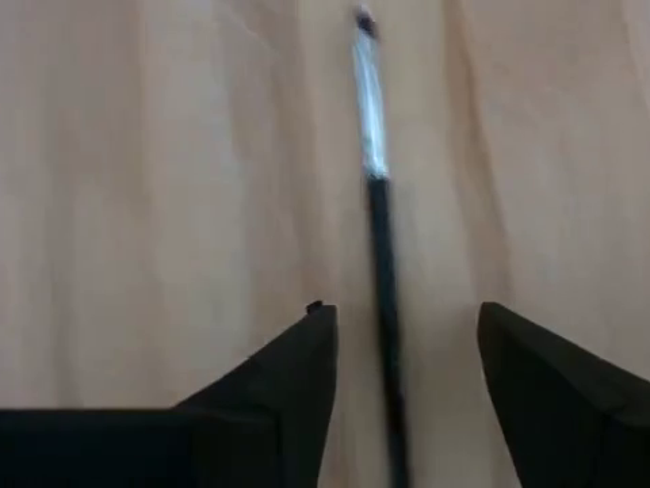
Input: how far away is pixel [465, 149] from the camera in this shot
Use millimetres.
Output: 116 mm
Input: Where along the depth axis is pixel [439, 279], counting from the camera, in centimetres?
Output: 11.2 cm
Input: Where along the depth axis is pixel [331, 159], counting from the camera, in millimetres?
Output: 120 mm
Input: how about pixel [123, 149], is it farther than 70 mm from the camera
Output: yes
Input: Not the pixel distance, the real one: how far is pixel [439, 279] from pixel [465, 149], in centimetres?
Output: 3.6 cm
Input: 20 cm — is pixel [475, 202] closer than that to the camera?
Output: yes
